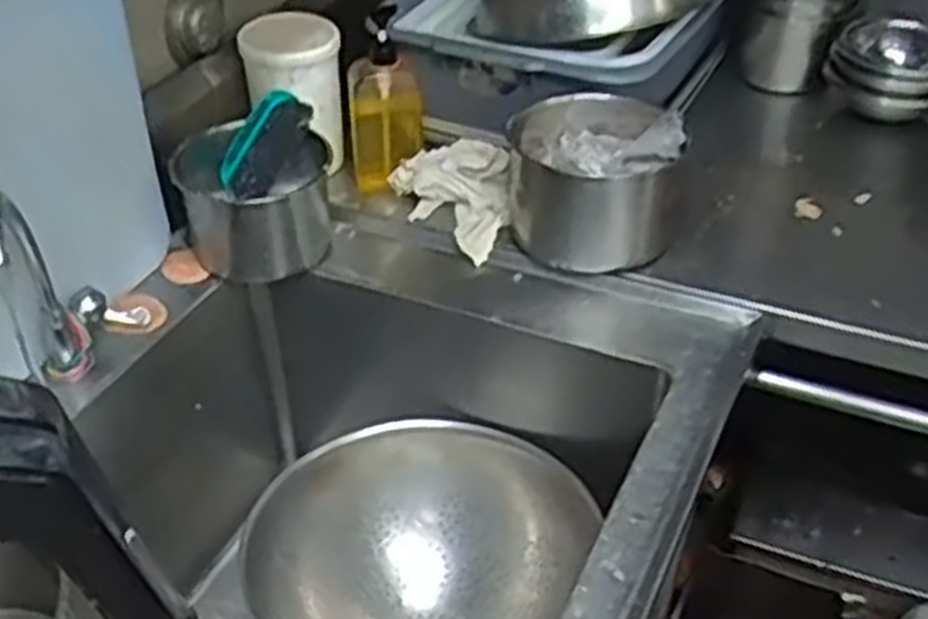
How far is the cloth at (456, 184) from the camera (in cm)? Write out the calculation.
Opposite edges: (474, 139), (475, 267)
True size: about 15.0 cm
Size in the image = sqrt((475 - 474)^2 + (267 - 139)^2) = 128 px
Focal length: about 1000 px
Distance = focal length * true size / size in the image = 1000 * 15.0 / 128 = 117.2 cm
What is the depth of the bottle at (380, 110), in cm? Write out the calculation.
Opposite edges: (377, 8), (386, 189)
True size: about 21.9 cm
Size in the image = sqrt((386 - 377)^2 + (189 - 8)^2) = 181 px
Distance = focal length * true size / size in the image = 1000 * 21.9 / 181 = 121.0 cm
